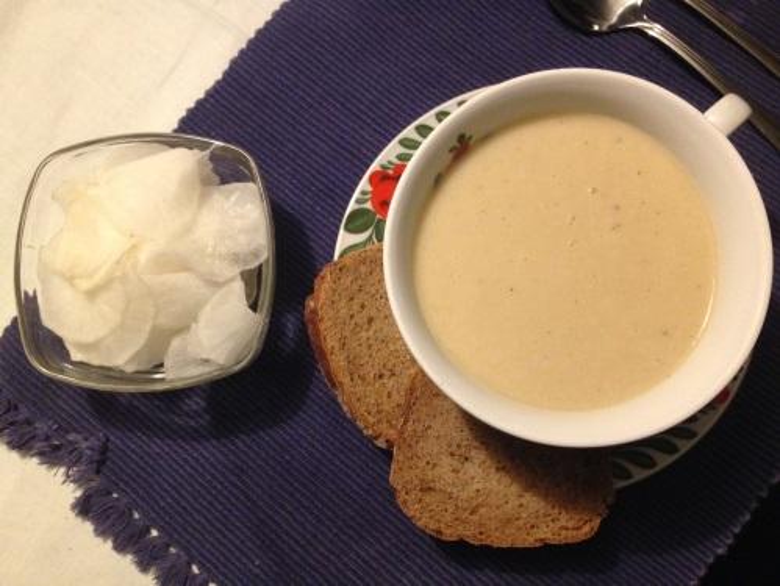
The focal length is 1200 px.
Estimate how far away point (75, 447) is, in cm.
47.3
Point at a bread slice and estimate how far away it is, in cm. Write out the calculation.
Position in the image: (493, 480)
Edges: (396, 447), (604, 516)
Size in pixels = √((604 - 396)² + (516 - 447)²) = 219 px
True size ≈ 8.2 cm
Depth = focal length · true size / size in pixels = 1200 · 8.2 / 219 = 44.9 cm
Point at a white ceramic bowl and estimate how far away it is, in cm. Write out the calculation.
Position in the image: (726, 222)
Edges: (416, 357), (744, 169)
Size in pixels = √((744 - 416)² + (357 - 169)²) = 378 px
True size ≈ 12.6 cm
Depth = focal length · true size / size in pixels = 1200 · 12.6 / 378 = 40.0 cm
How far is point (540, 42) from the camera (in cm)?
47.4
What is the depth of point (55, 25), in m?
0.498
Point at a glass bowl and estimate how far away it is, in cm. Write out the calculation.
Position in the image: (49, 224)
Edges: (36, 368), (218, 142)
Size in pixels = √((218 - 36)² + (368 - 142)²) = 290 px
True size ≈ 11.3 cm
Depth = focal length · true size / size in pixels = 1200 · 11.3 / 290 = 46.8 cm
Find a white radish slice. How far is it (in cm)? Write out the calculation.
Position in the image: (152, 194)
Edges: (105, 210), (199, 178)
Size in pixels = √((199 - 105)² + (210 - 178)²) = 99 px
True size ≈ 3.7 cm
Depth = focal length · true size / size in pixels = 1200 · 3.7 / 99 = 44.8 cm
